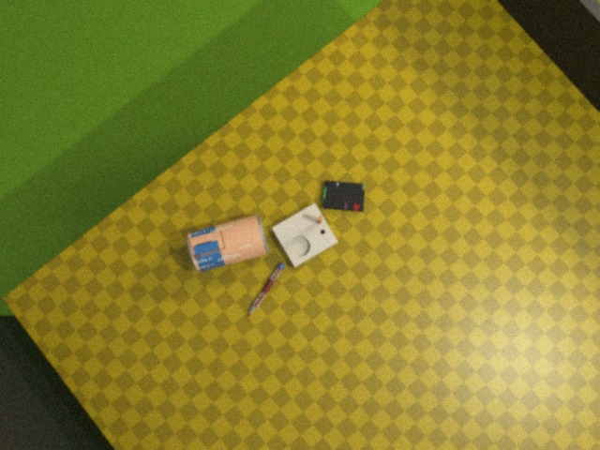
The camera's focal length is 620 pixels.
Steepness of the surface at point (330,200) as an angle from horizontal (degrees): 0
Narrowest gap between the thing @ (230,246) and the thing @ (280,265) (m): 0.029
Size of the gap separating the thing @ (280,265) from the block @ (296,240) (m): 0.011
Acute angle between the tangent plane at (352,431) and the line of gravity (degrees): 90
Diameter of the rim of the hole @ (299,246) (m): 0.034
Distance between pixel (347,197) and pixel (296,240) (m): 0.111
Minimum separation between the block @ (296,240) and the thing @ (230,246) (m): 0.014
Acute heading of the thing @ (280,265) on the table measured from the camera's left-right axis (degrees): 57
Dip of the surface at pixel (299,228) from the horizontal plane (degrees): 0
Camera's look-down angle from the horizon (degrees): 82
